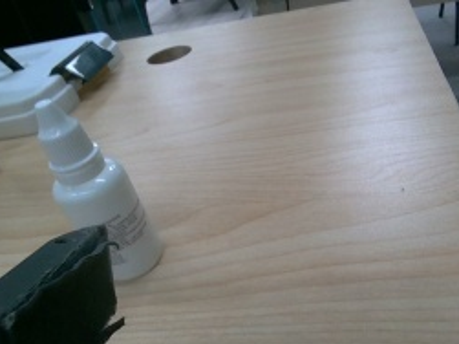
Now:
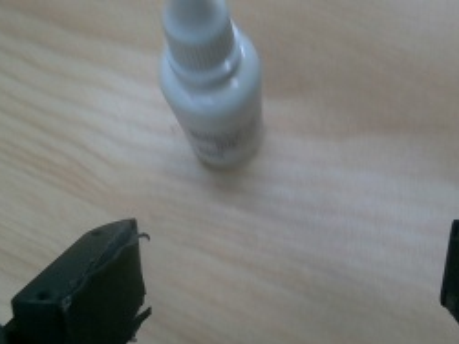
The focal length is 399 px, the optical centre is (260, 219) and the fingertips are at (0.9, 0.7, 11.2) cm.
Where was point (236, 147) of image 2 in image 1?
[132, 247]
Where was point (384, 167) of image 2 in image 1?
[266, 238]
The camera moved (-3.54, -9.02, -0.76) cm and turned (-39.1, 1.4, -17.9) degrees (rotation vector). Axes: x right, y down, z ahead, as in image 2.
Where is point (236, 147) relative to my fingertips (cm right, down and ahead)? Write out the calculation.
Same point in image 1: (132, 247)
Lens distortion: small
Without the rotation = (132, 247) rotated by (39.1, -1.4, 17.9) degrees = (134, -119)
Shift in y = -119 − 147 = -266 px
Pixels from centre = -119 − 219 = -338 px
Depth = (focal length × move down − pixels from centre × move ahead) / shift = (399 × (-9.02) − (-338) × (-0.76)) / (-266) = (-3598.98 − 256.88) / (-266) = -3855.86 / (-266) = 14.5 cm
Right of the camera = (x − centre x) × depth / focal length = (236 − 260) × 14.5 / 399 = -0.9 cm
Down from the camera = (y − centre y) × depth / focal length = (147 − 219) × 14.5 / 399 = -2.6 cm
From the fingertips = (right, down, depth) − fingertips = (-0.9, -2.6, 14.5) − (0.9, 0.7, 11.2) = (-1.8, -3.3, 3.3) cm
Is that point where the fingertips would close? no
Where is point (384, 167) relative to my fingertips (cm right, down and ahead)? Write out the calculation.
Same point in image 1: (266, 238)
Lens distortion: small
Without the rotation = (266, 238) rotated by (39.1, -1.4, 17.9) degrees = (299, -69)
Shift in y = -69 − 167 = -236 px
Pixels from centre = -69 − 219 = -288 px
Depth = (focal length × move down − pixels from centre × move ahead) / shift = (399 × (-9.02) − (-288) × (-0.76)) / (-236) = (-3598.98 − 218.88) / (-236) = -3817.86 / (-236) = 16.2 cm
Right of the camera = (x − centre x) × depth / focal length = (384 − 260) × 16.2 / 399 = 5.0 cm
Down from the camera = (y − centre y) × depth / focal length = (167 − 219) × 16.2 / 399 = -2.1 cm
From the fingertips = (right, down, depth) − fingertips = (5.0, -2.1, 16.2) − (0.9, 0.7, 11.2) = (4.1, -2.8, 5.0) cm
Is that point where the fingertips would close? no
